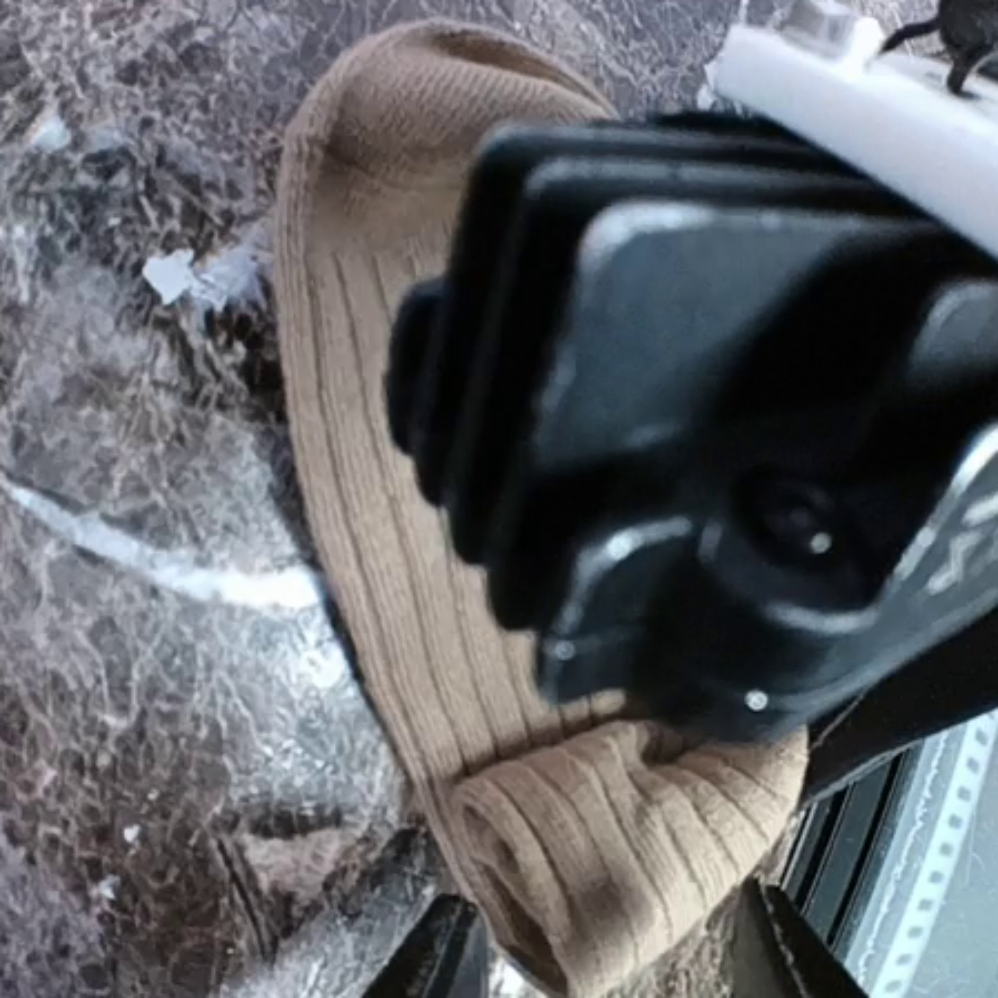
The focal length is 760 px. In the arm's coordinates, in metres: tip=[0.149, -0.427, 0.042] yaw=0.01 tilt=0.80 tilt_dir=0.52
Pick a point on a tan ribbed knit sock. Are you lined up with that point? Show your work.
Tan ribbed knit sock: at (594, 834)
Going straight down, the gripper lands at: (576, 905)
Offset right in the image ≈ 0.005 m
Offset up in the image ≈ 0.009 m
Image right, in the arm's axes = (cos(yaw), sin(yaw)) = (cos(0.01), sin(0.01)) = (1.000, 0.010)
Image up, in the arm's axes = (-sin(yaw), cos(yaw)) = (-0.010, 1.000)
Move = offset right × image right + offset up × image up = 0.005 × (1.000, 0.010) + 0.009 × (-0.010, 1.000) = (0.005, 0.009) m
Goal = tip + move = (0.149, -0.427) + (0.005, 0.009) = (0.154, -0.418) m
Length of the move = √(0.005² + 0.009²) = 0.010 m
Lined up (within 0.02 m)? 0.010 < 0.02, so yes
